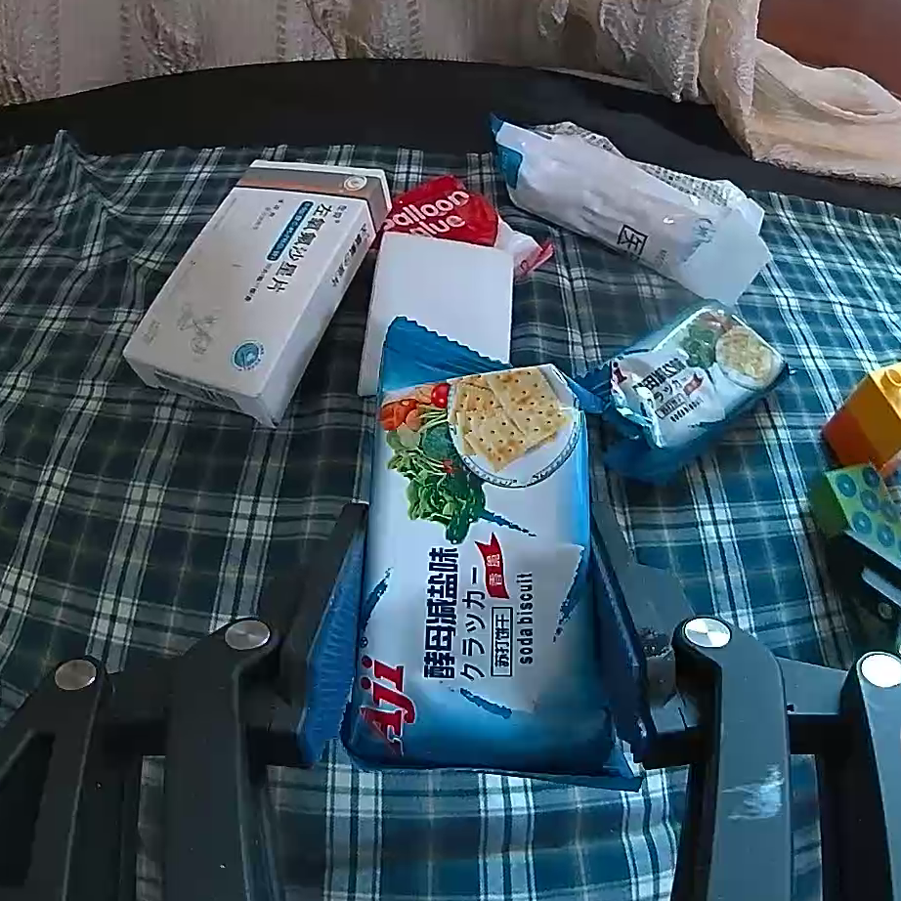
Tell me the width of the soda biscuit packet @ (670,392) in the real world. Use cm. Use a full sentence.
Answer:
The span of the soda biscuit packet @ (670,392) from edge to edge is 4.5 cm.
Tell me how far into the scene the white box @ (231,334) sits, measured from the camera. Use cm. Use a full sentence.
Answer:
The white box @ (231,334) appears at a camera distance of 18.5 cm.
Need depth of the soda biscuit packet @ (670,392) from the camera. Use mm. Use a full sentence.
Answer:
The depth of the soda biscuit packet @ (670,392) is 197 mm.
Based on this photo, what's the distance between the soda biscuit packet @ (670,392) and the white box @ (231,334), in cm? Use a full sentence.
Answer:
In the real scene, the soda biscuit packet @ (670,392) and the white box @ (231,334) are separated by 14.8 cm, point to point.
